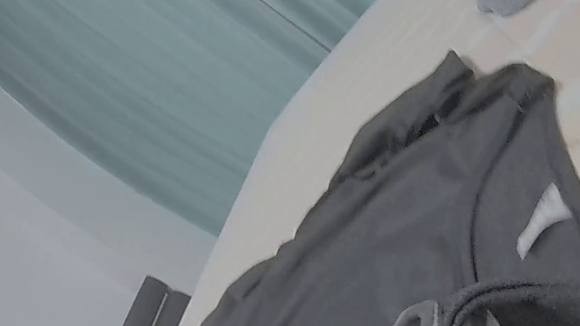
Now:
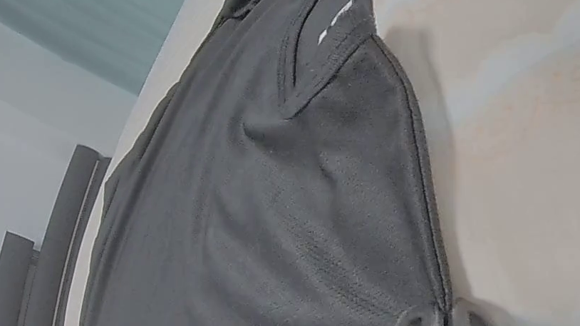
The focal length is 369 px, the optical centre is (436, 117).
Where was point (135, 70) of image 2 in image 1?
[212, 210]
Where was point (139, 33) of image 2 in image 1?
[216, 171]
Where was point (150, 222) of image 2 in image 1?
out of view
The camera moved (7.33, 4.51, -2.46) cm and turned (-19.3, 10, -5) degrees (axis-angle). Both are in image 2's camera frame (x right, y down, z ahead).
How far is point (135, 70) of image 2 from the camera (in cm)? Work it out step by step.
In image 1: (212, 210)
Lens distortion: too large to triangulate
Estimated depth ~ 192.5 cm
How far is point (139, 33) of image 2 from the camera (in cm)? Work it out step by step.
In image 1: (216, 171)
Lens distortion: too large to triangulate
Estimated depth ~ 172.6 cm
